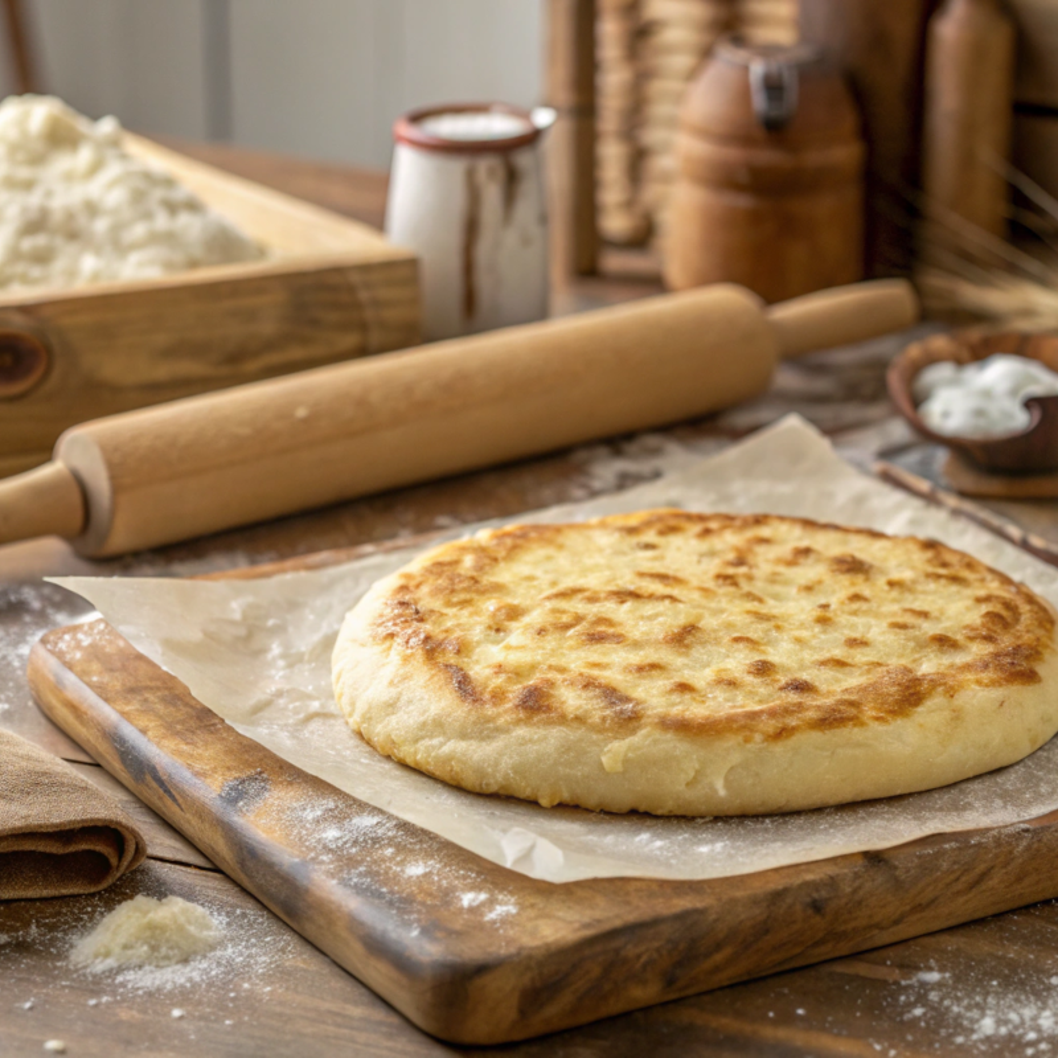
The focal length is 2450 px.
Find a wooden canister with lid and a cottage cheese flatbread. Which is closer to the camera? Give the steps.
Wooden canister with lid: pixel (765, 175), depth ≈ 119.0 cm
Cottage cheese flatbread: pixel (701, 663), depth ≈ 79.0 cm
Compare the depths: 79.0 < 119.0
Closer: cottage cheese flatbread
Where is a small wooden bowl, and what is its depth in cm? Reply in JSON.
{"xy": [1044, 411], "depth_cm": 99.8}
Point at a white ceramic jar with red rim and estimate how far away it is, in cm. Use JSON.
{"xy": [472, 214], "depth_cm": 112.2}
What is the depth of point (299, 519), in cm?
99.7
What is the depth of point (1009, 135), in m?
1.27
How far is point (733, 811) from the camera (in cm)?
74.7
